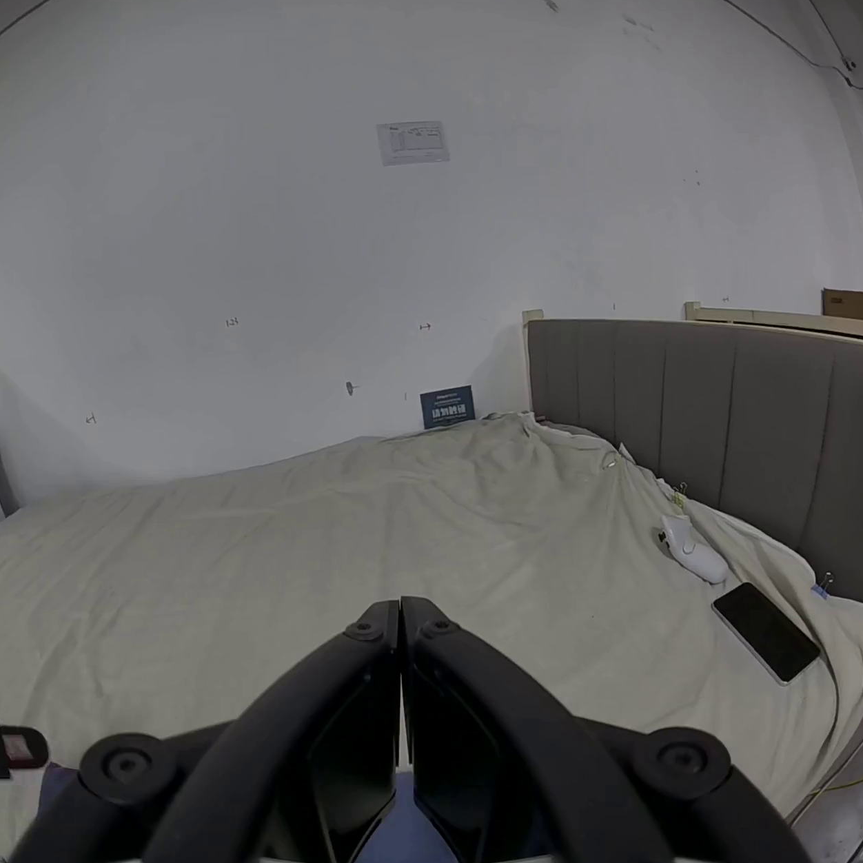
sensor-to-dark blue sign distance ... 52 in
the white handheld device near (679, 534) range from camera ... 17 in
